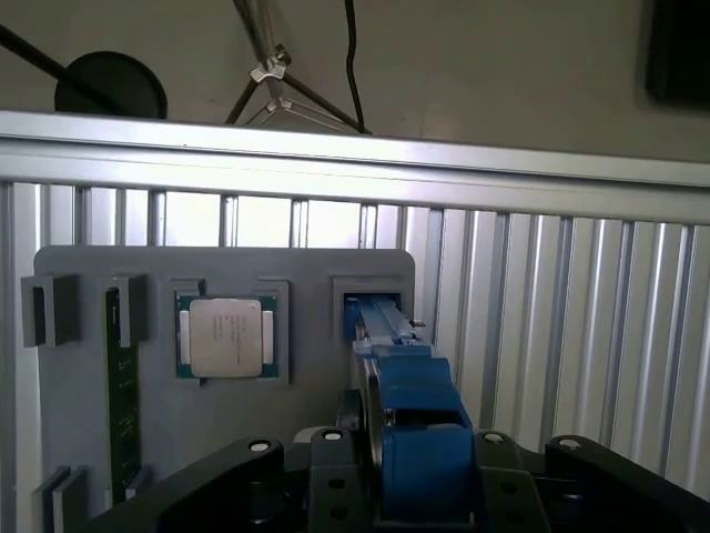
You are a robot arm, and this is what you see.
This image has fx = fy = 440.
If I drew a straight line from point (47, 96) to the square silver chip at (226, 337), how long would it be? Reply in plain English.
The distance from point (47, 96) to the square silver chip at (226, 337) is 1061 mm.
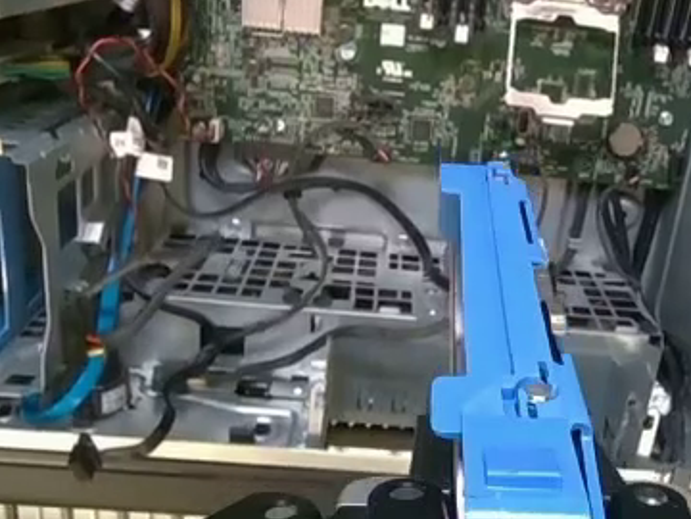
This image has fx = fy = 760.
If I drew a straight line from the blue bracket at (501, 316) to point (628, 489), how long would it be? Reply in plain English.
The distance from the blue bracket at (501, 316) to point (628, 489) is 53 mm.
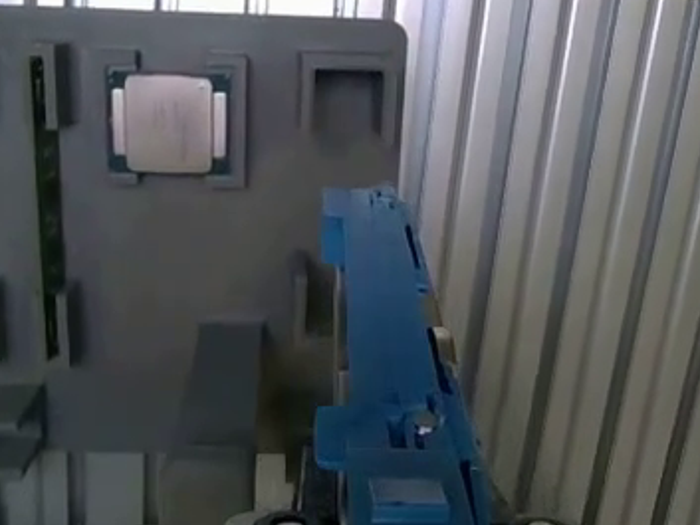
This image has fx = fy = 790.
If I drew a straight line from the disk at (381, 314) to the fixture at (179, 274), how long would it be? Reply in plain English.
The distance from the disk at (381, 314) to the fixture at (179, 274) is 196 mm.
